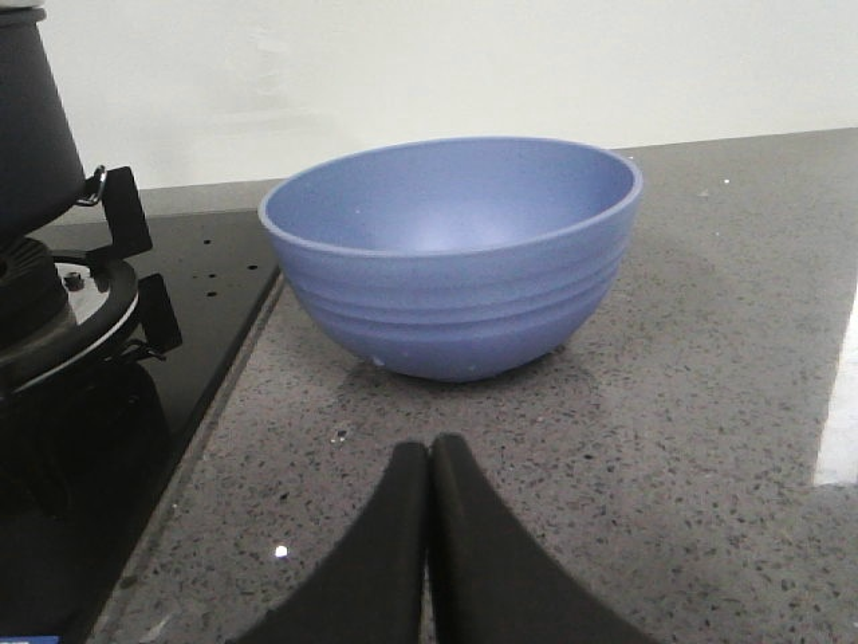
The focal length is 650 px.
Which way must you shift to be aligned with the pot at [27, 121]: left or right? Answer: left
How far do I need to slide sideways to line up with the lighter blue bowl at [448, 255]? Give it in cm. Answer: right 0.5
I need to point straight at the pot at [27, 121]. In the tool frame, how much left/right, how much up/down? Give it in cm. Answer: left 16.5, then up 4.7
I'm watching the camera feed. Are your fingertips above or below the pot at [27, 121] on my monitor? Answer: below
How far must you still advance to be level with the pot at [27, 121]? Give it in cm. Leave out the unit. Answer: 18.6
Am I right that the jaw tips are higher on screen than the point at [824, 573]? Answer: yes
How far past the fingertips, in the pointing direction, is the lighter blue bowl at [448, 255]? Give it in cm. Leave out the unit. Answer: 9.0
